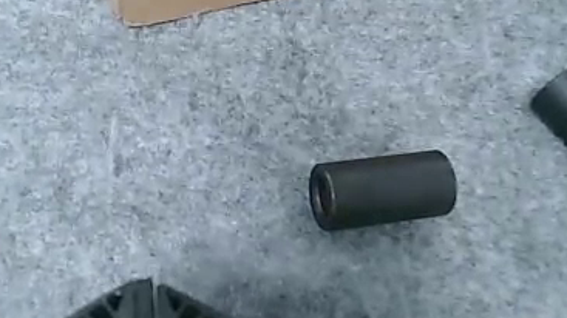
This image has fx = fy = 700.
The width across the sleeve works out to 1.8 cm.
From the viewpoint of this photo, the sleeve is 17.8 cm away.
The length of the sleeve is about 3.7 cm.
